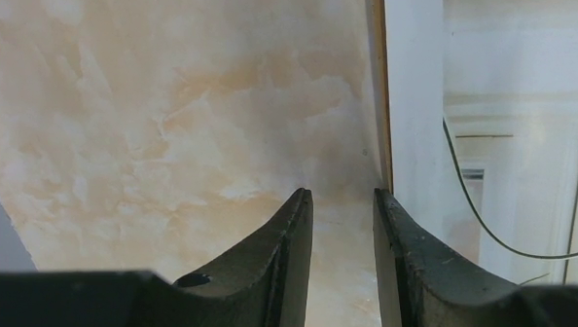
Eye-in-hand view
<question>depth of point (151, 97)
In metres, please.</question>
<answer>0.168 metres</answer>
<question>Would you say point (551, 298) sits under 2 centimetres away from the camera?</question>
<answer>No</answer>
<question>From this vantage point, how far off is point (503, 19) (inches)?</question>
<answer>4.4 inches</answer>
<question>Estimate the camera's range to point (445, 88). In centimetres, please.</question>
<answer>12.5 centimetres</answer>
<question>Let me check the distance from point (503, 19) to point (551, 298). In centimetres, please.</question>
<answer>10.4 centimetres</answer>
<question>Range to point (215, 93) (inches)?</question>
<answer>6.2 inches</answer>
